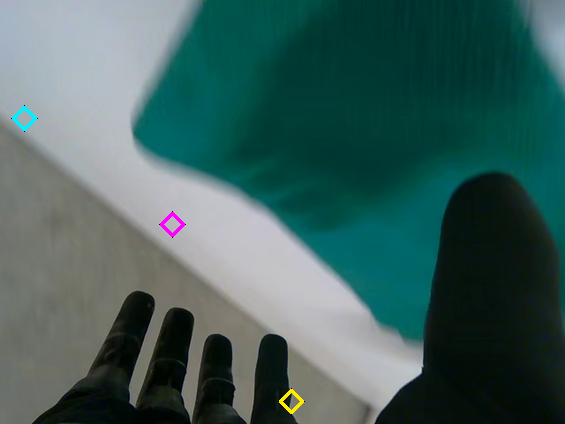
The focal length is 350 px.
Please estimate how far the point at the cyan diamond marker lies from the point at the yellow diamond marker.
about 689mm
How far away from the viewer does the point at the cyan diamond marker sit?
about 487mm
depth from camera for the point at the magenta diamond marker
about 533mm
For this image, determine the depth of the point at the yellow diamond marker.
about 719mm
